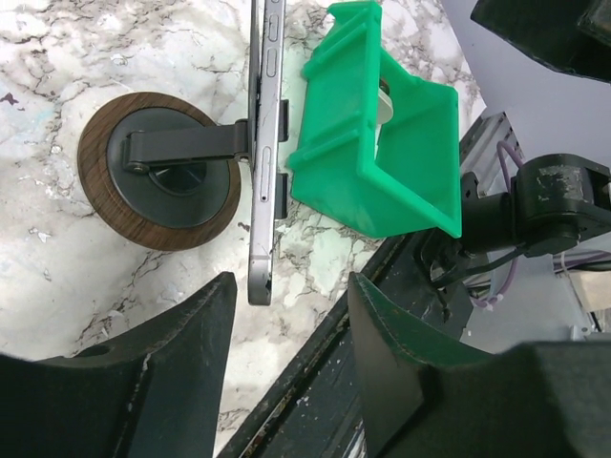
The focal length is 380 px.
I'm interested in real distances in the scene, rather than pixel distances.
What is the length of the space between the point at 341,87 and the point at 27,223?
20.7 cm

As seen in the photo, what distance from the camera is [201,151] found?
0.179 meters

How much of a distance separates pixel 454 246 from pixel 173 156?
33.2 centimetres

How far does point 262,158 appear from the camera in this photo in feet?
0.406

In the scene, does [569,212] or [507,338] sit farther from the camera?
[507,338]

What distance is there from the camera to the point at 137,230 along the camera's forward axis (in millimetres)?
199

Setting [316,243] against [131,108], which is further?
[316,243]

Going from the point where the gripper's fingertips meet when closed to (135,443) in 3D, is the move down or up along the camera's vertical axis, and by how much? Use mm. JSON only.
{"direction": "down", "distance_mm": 18}

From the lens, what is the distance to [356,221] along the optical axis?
30.4cm

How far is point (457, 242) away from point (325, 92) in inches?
9.29

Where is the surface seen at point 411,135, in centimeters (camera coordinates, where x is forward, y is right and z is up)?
(34.7, 9.6, 9.1)

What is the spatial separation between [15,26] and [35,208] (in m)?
0.092

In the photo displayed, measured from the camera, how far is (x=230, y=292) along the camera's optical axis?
13.3cm

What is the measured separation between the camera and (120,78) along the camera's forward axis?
0.697 feet

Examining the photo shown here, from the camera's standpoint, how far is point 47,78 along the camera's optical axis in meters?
0.187

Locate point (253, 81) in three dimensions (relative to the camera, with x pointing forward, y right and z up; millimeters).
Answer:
(129, -19, 53)

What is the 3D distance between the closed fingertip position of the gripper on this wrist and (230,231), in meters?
0.105

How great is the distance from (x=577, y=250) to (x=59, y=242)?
77.5cm

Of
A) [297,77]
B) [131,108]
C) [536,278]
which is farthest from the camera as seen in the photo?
[536,278]

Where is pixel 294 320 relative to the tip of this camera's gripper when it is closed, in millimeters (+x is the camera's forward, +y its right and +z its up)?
(116, -3, -42)

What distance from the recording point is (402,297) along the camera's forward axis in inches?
14.03

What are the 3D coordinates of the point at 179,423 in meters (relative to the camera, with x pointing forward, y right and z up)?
(0.081, -0.028, -0.042)

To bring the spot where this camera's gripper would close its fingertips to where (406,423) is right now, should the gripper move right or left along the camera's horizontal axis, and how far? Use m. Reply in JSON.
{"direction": "right", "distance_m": 0.022}

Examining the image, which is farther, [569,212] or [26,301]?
[569,212]

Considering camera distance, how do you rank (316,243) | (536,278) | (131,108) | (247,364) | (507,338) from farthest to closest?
(536,278), (507,338), (316,243), (247,364), (131,108)

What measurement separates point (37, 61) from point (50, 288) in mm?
114

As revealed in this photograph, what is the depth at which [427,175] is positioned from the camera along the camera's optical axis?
318 mm
